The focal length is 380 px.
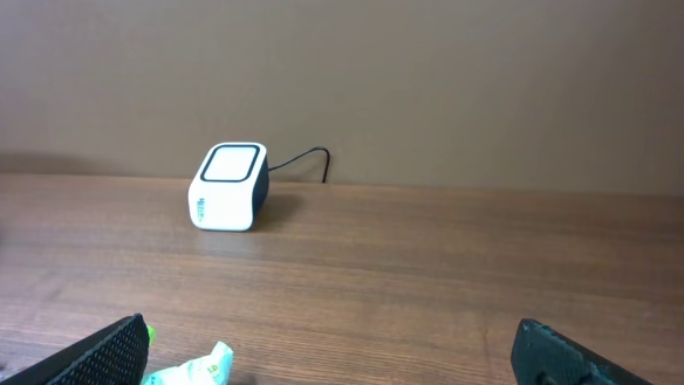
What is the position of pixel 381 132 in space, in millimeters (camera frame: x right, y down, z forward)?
(61, -93, 597)

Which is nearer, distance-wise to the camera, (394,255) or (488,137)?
(394,255)

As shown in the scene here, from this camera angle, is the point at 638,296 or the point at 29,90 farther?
the point at 29,90

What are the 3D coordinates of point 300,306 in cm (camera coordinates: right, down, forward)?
(-4.1, 11.2, 37.3)

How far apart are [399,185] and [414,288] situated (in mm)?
259

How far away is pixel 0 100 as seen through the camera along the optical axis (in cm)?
67.9

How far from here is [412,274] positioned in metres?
0.414

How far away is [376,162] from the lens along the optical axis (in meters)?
0.618

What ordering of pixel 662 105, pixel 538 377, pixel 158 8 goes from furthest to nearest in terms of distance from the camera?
pixel 158 8 > pixel 662 105 > pixel 538 377

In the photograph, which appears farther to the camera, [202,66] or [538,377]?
[202,66]

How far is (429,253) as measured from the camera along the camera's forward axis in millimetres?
450

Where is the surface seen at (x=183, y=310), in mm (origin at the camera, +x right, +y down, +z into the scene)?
(-157, 117, 369)

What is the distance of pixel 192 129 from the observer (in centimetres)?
64.5

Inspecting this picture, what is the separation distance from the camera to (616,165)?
22.25 inches

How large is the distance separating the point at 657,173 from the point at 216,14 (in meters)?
0.687

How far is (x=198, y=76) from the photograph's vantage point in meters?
0.603

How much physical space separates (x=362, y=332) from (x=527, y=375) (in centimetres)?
26.6

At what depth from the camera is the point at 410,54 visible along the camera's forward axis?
1.779 feet

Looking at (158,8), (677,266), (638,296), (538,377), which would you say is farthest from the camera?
(158,8)

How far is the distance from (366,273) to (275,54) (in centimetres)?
35.7

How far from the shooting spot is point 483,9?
50.6 cm

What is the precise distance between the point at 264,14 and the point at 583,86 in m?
0.458

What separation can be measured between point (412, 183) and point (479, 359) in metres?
0.349
